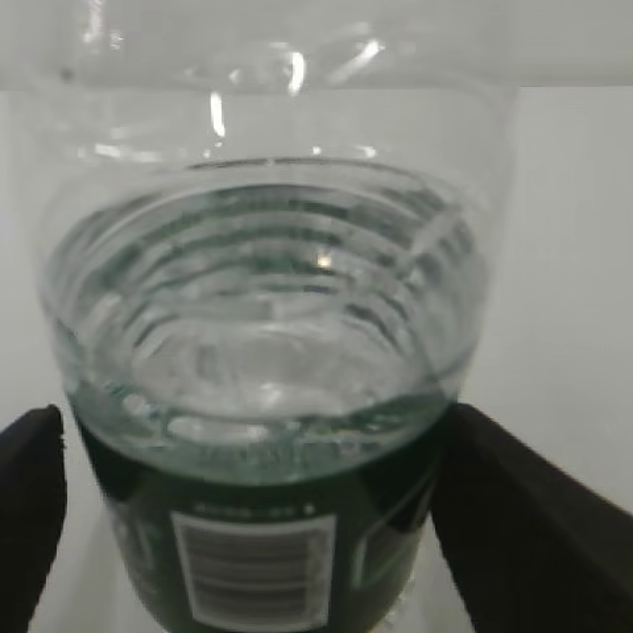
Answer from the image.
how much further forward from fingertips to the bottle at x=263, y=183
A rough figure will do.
18 centimeters
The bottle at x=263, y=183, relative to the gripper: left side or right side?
Right
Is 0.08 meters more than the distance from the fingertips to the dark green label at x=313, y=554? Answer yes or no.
Yes
